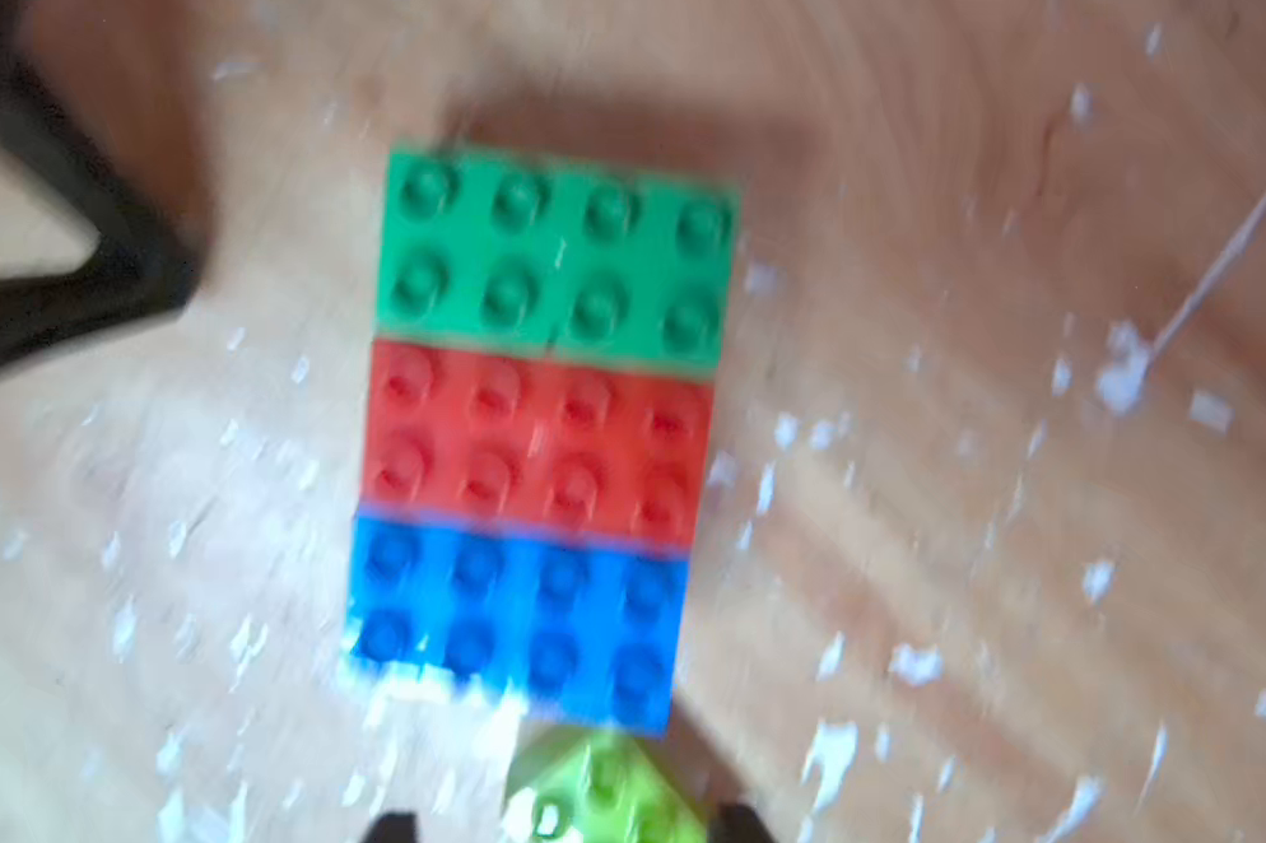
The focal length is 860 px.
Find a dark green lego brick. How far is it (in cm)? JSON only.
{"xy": [538, 257], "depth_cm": 15.5}
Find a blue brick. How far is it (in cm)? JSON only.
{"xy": [530, 619], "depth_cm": 16.1}
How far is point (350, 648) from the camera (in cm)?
16.1
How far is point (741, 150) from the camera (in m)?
0.188
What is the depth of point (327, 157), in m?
0.192
